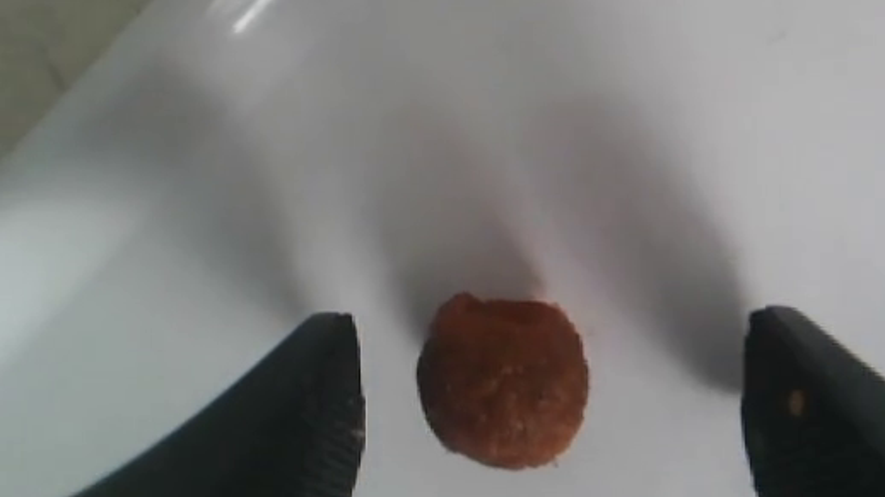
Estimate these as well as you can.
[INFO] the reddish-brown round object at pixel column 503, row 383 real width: 0.024 m.
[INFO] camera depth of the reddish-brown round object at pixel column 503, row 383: 0.112 m.
